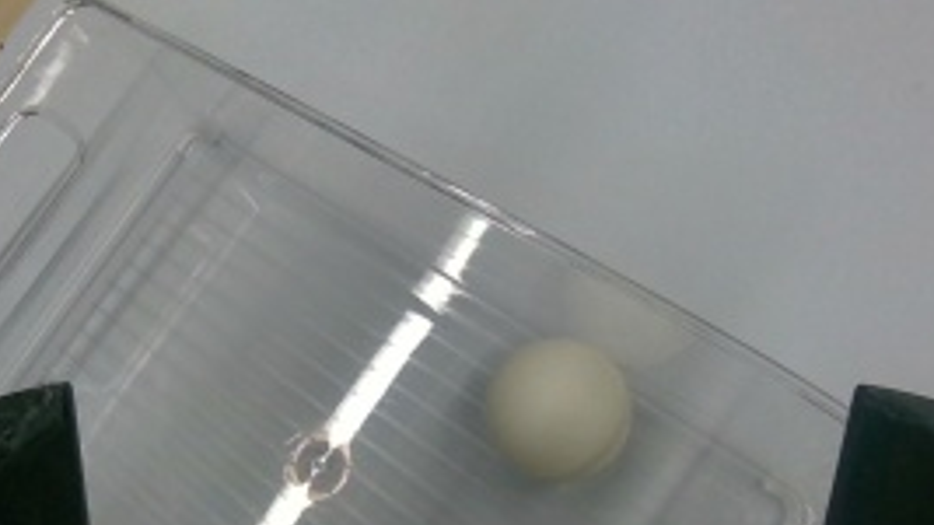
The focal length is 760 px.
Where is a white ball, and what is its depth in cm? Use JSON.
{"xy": [554, 397], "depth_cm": 21.7}
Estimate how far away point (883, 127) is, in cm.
23.7
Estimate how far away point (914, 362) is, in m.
0.22
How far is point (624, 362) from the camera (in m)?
0.24
